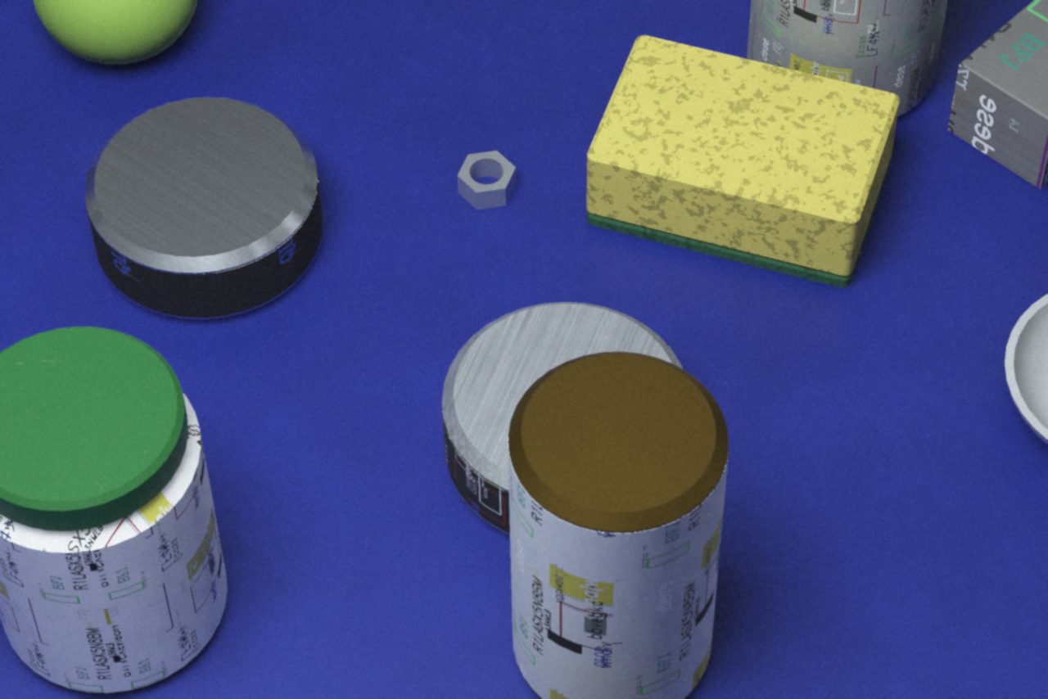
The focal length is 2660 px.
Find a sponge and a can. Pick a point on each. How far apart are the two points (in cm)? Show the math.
Sponge: at (741, 160), depth ≈ 96.6 cm
Can: at (615, 528), depth ≈ 77.5 cm
Difference in the image plane ≈ 13.2 cm
Depth difference = 96.6 - 77.5 = 19.1 cm
Straight-line distance = √(difference in the image plane² + depth difference²) = √(13.2² + 19.1²) = 23.2 cm
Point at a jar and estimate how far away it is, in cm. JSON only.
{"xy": [103, 512], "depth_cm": 79.9}
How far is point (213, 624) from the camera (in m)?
0.88
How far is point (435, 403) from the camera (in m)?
0.95
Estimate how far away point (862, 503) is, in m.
0.92
